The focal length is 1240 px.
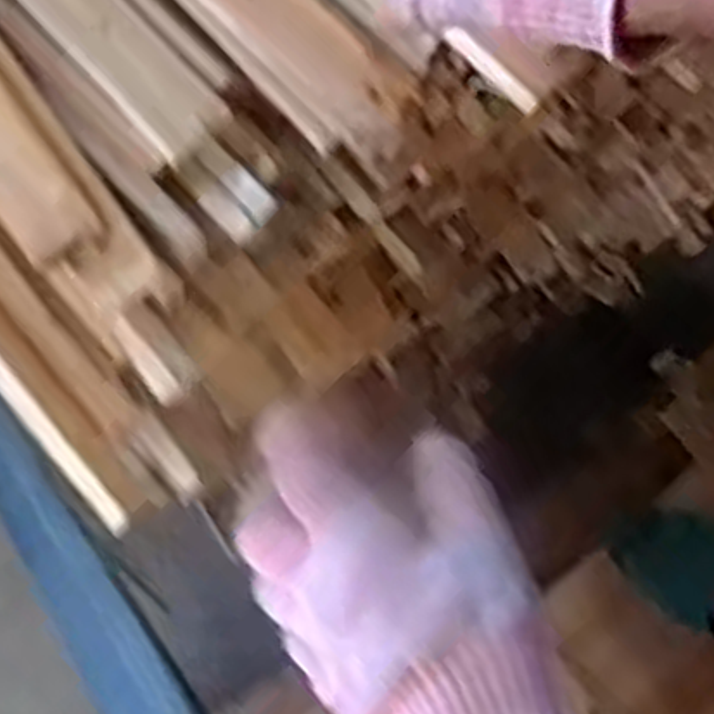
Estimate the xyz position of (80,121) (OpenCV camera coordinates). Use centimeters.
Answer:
(-15.3, -13.0, 66.8)

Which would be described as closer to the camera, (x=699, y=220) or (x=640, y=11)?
(x=640, y=11)

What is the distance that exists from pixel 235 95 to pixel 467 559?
35.1cm

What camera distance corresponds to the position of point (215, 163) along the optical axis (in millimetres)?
682

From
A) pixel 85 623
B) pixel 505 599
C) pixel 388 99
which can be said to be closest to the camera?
pixel 505 599

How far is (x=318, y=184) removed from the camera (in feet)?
2.526

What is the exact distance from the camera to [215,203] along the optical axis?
680 millimetres

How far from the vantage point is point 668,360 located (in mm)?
2053

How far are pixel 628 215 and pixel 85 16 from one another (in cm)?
77.5

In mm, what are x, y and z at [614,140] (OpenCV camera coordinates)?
(255, -216, 1250)

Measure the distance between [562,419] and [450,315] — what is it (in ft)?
2.103

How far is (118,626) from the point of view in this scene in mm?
866

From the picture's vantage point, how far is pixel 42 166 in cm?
64.7

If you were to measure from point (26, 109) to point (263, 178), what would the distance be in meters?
0.136

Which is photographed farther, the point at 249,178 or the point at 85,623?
the point at 85,623

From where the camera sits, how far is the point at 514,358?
196.1 centimetres

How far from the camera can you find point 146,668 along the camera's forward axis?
826 millimetres

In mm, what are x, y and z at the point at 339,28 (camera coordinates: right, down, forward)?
(-9, -176, 654)

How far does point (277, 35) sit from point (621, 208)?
715 mm

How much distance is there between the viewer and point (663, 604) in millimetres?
1269

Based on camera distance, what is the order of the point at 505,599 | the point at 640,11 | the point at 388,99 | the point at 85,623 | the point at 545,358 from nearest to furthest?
the point at 505,599 → the point at 640,11 → the point at 388,99 → the point at 85,623 → the point at 545,358

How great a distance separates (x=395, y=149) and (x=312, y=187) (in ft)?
0.186

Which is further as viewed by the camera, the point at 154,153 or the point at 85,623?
the point at 85,623
